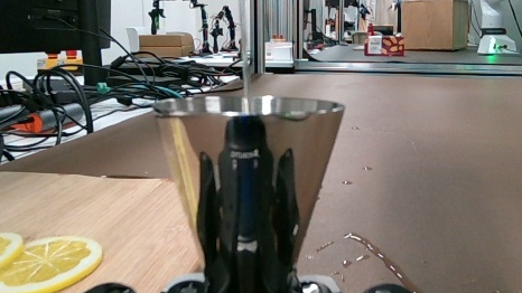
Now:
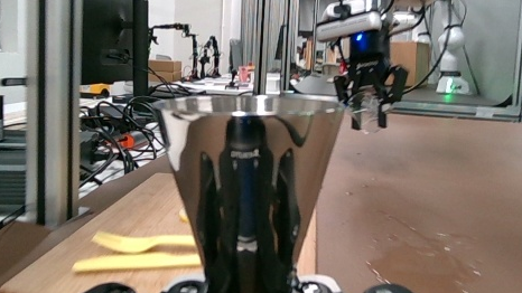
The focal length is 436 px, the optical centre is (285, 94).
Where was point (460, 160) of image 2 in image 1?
[509, 131]
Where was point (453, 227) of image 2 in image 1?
[497, 272]
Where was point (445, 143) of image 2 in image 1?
[486, 109]
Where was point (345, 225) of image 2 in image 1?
hidden
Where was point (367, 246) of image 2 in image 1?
out of view
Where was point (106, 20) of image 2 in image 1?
out of view
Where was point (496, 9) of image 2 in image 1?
out of view
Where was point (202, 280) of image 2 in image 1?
on the gripper
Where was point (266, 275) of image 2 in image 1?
on the gripper
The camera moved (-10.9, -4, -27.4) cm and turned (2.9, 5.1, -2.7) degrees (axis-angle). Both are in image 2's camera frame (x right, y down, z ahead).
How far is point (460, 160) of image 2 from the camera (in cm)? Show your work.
Same point in image 1: (509, 131)
Lens distortion: small
Without the rotation = (509, 131) rotated by (-2.9, -5.1, 2.7) degrees = (461, 161)
Parallax in x = 461 - 460 = 1 px, too small to triangulate
Depth ≈ 90.2 cm
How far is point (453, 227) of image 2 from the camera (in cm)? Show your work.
Same point in image 1: (497, 272)
Lens distortion: small
Without the rotation = (497, 272) rotated by (-2.9, -5.1, 2.7) degrees = (446, 300)
Parallax in y = 300 - 227 = 73 px
Pixels from centre = 300 - 94 = 206 px
Depth = (focal length * move down - pixels from centre * move ahead) / parallax = (436 * (-4) - 206 * (-27.4)) / 73 = (-1744 - (-5644.4)) / 73 = 3900.4 / 73 = 53.4 cm
